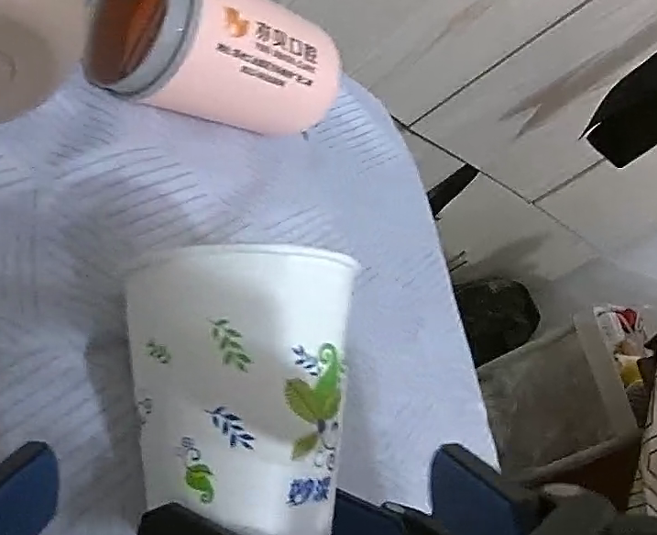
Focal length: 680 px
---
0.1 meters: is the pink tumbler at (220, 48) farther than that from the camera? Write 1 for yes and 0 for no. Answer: 1
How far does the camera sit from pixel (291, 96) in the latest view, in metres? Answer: 0.290 meters
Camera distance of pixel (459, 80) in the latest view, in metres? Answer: 0.803 meters
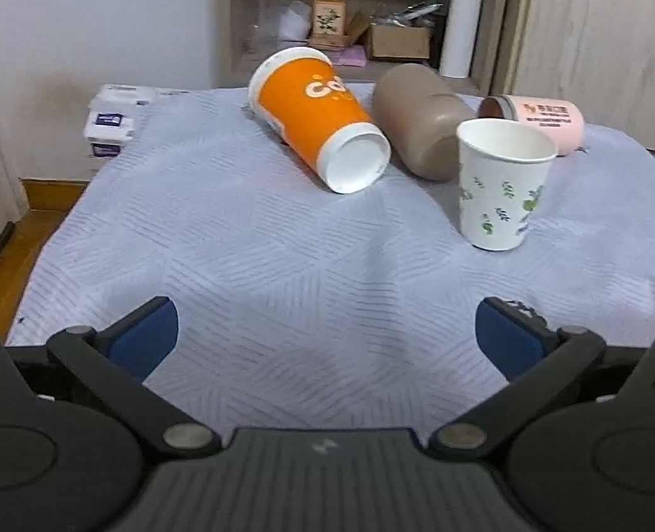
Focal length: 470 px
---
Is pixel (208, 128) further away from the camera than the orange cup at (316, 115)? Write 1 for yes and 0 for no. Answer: 1
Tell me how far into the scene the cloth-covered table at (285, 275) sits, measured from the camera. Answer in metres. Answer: 0.301 meters
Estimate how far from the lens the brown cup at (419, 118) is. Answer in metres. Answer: 0.354 meters
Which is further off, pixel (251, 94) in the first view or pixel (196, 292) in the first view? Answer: pixel (251, 94) in the first view
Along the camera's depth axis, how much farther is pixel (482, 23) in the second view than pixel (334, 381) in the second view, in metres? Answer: 0.497 meters
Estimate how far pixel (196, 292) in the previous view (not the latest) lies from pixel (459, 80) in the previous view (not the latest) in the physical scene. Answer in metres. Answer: 0.703 meters
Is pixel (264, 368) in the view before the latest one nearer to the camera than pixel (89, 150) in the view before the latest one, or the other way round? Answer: pixel (264, 368) in the view before the latest one
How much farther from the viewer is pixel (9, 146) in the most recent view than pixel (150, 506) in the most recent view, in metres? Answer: 1.174 meters
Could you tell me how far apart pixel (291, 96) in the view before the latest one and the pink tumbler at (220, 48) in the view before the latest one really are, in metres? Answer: 0.050 meters
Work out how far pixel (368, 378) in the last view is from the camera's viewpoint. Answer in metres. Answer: 0.247 meters
